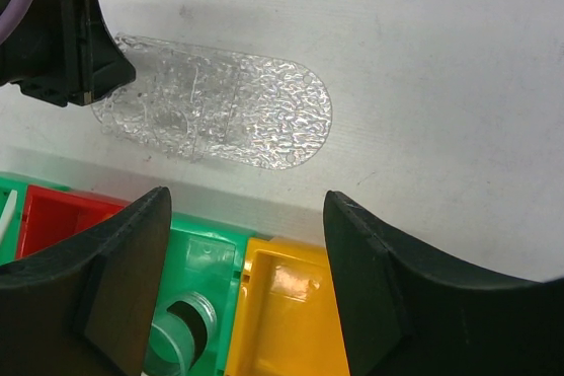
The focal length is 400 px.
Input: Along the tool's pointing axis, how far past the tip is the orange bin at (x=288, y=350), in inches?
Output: around 0.9 in
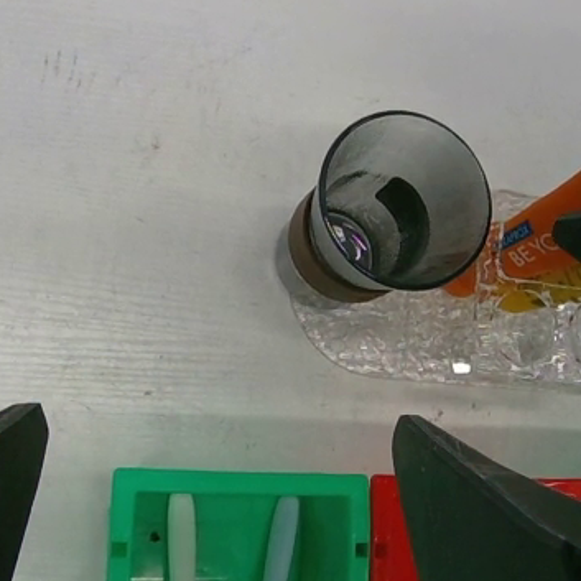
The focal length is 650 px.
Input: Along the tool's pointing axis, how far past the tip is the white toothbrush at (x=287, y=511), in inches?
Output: around 3.1 in
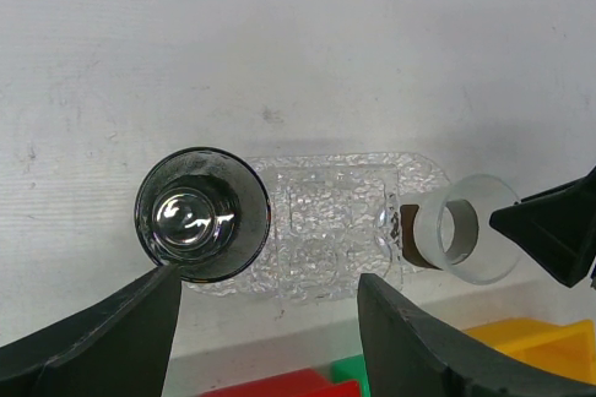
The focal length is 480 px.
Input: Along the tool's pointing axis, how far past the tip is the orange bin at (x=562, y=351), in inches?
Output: around 4.7 in
